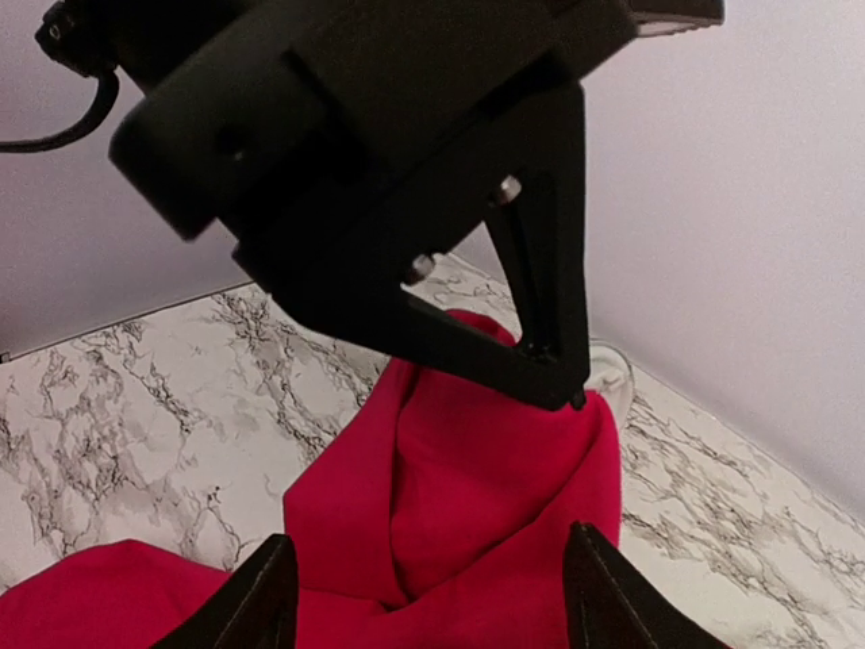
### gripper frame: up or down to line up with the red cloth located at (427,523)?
down

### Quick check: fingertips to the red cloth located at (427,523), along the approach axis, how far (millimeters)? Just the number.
39

